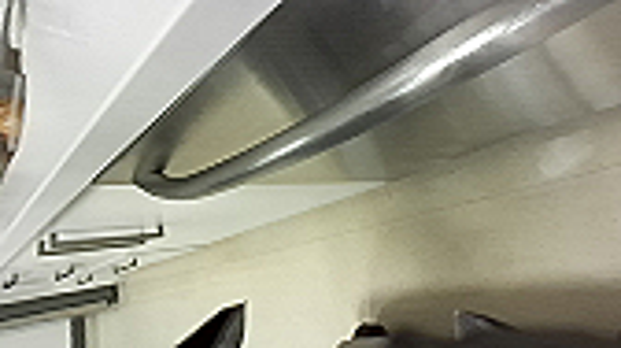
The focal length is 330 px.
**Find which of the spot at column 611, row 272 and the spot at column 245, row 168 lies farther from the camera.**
the spot at column 611, row 272

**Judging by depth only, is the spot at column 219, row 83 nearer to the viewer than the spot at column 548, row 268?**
yes

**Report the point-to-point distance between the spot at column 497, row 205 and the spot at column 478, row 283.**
20.2 centimeters

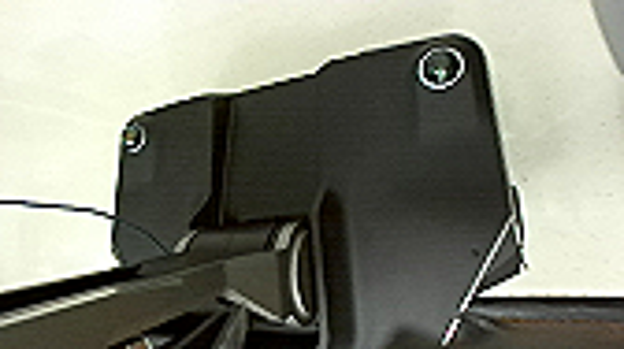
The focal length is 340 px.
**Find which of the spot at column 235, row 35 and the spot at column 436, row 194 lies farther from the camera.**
the spot at column 235, row 35

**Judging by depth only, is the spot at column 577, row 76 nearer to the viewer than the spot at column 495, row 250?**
no

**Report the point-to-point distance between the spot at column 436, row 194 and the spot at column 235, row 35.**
72.9 centimeters

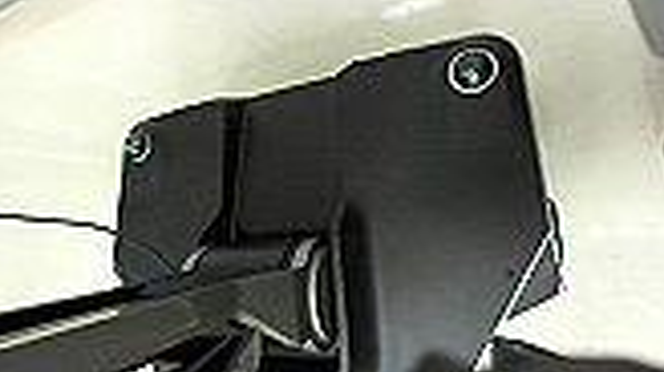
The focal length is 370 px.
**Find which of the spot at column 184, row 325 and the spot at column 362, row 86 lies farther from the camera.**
the spot at column 362, row 86

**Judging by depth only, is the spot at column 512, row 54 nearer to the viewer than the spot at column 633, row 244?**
yes

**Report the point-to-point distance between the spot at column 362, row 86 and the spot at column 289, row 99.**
15.3 centimeters

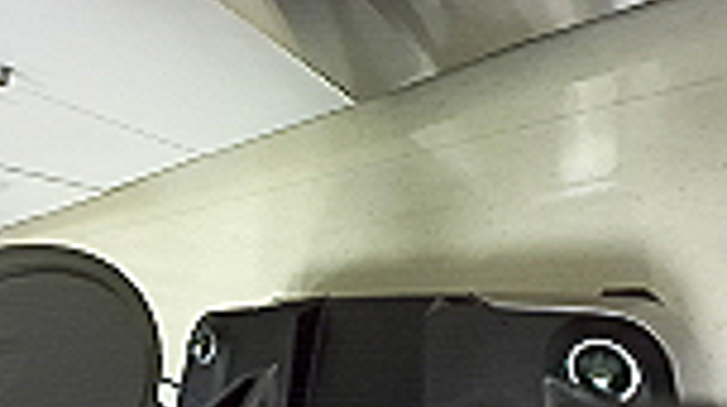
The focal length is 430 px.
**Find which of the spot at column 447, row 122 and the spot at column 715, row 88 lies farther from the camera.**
the spot at column 447, row 122

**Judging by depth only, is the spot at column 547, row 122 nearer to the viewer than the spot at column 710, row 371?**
no

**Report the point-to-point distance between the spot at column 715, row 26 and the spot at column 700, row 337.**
44.5 centimeters

